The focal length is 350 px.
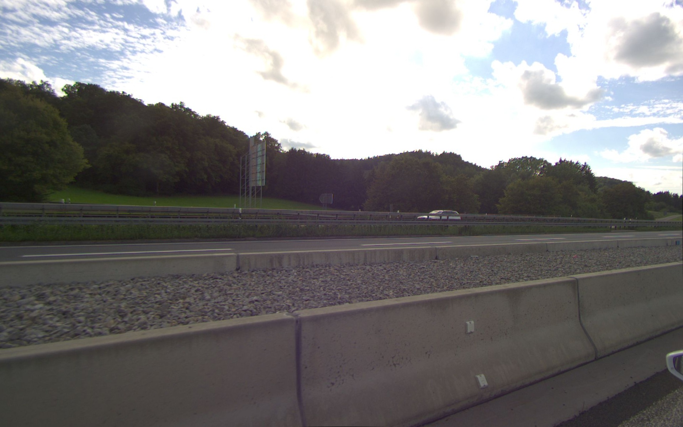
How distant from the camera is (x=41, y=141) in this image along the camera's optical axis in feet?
102

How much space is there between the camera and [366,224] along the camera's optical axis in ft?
75.8

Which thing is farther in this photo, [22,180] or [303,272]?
[22,180]

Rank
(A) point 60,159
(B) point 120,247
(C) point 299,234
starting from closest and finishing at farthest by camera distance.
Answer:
(B) point 120,247, (C) point 299,234, (A) point 60,159

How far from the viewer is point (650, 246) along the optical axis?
10.2 meters

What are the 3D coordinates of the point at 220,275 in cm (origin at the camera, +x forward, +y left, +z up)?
(406, 143, -67)

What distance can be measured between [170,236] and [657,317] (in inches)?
686

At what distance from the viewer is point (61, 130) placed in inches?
1372

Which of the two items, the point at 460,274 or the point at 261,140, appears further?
the point at 261,140

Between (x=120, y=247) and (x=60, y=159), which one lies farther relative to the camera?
(x=60, y=159)

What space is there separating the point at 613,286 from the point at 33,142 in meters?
41.0

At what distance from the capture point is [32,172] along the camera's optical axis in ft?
99.7

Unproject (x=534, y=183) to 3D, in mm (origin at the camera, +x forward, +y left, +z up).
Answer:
(72210, -39355, 6410)

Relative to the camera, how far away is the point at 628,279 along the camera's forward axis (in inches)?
189

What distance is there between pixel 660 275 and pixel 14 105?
4368cm

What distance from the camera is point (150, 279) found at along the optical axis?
381 cm

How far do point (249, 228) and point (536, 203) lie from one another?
220ft

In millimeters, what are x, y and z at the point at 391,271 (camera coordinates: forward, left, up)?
(4776, -650, -729)

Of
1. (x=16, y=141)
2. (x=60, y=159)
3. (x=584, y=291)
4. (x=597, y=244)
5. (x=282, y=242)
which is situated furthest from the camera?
(x=60, y=159)

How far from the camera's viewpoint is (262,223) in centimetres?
2026

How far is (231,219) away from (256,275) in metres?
15.5

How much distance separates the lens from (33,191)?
1284 inches

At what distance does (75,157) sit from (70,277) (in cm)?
4120
